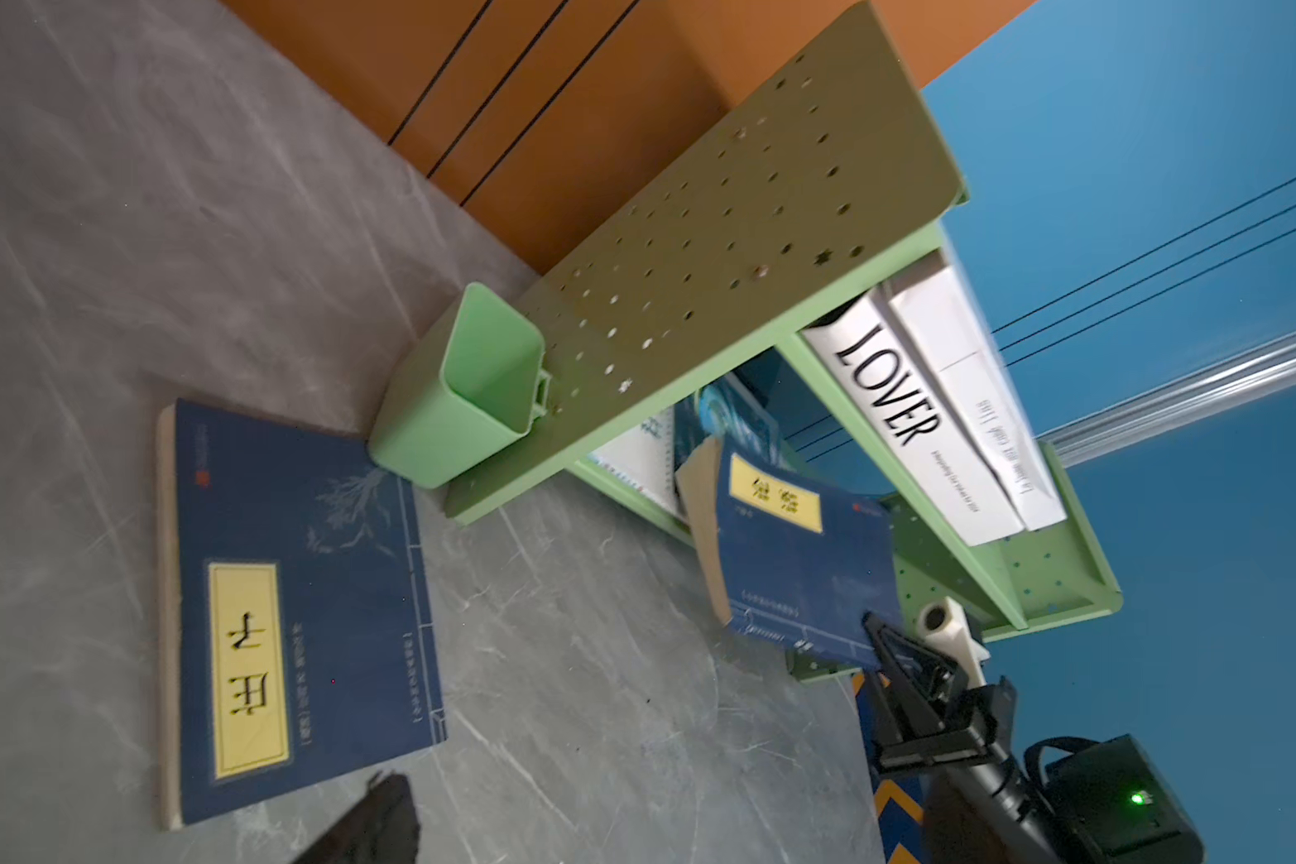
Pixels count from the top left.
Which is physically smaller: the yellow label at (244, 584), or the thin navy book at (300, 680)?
yellow label
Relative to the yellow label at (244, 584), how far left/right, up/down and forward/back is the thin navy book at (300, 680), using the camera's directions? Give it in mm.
right 23, then down 48, then forward 8
